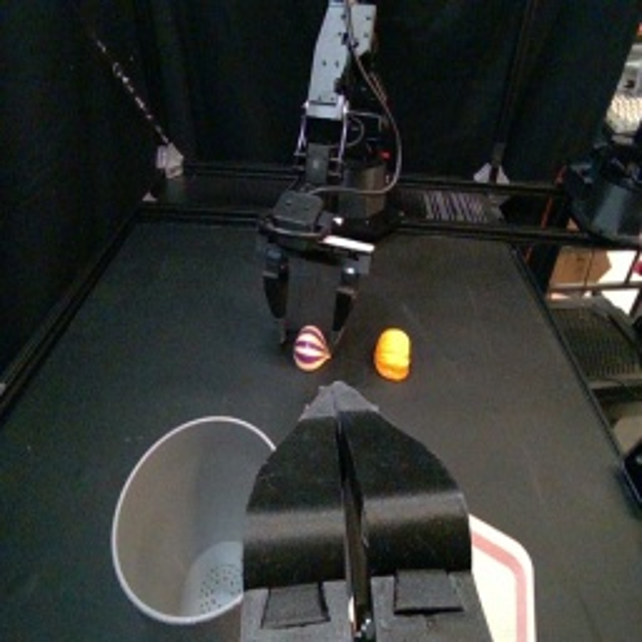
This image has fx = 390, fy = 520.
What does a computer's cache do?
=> It keeps frequently used data close at hand so it can be accessed faster.
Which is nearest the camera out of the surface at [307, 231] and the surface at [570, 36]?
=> the surface at [307, 231]
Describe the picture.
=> A robot arm reaches down to a dark table holding two small colorful objects, with a grey bin and another black gripper in the foreground.
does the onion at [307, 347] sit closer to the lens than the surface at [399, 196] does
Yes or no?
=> yes
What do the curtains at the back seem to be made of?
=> Black fabric
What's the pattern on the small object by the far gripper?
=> Purple and white stripes
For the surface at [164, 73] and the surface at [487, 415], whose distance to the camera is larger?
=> the surface at [164, 73]
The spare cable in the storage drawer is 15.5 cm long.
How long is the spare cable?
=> The spare cable is 15.5 cm long.
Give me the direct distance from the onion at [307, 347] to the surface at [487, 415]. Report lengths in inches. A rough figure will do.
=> approx. 10 in
